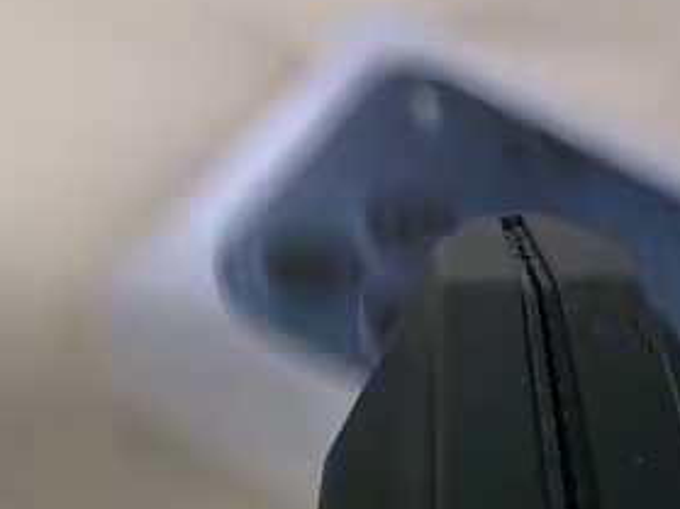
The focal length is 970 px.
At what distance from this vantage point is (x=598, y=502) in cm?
6.0

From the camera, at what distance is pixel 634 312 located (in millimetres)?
73

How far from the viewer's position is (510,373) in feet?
0.22

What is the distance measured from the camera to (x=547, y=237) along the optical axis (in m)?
0.09

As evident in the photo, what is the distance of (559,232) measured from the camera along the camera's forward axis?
0.287 feet

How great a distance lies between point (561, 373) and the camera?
6.8 cm
